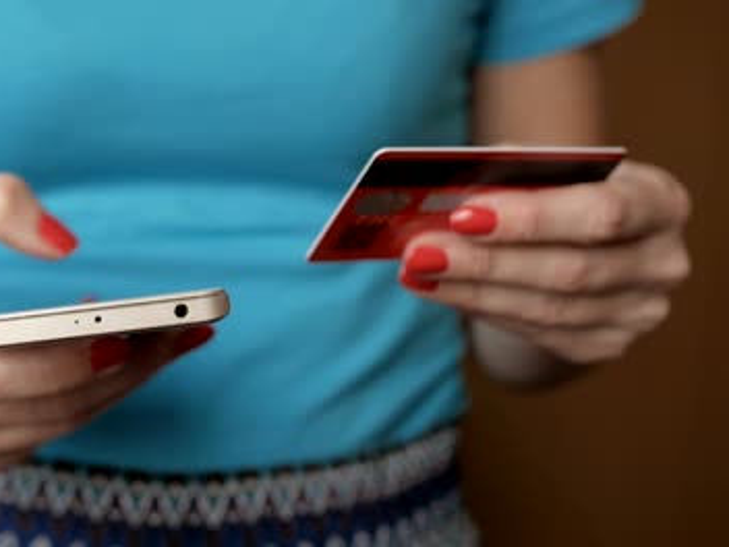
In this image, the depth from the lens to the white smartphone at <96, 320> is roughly 0.40 m.
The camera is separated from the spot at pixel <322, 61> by 0.51 m.
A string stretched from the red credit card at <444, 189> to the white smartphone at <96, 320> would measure 0.11 m.
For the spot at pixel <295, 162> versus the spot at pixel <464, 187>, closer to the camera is the spot at pixel <464, 187>.
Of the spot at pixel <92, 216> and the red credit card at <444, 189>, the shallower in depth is the red credit card at <444, 189>.
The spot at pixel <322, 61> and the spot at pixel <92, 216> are 0.09 m apart.
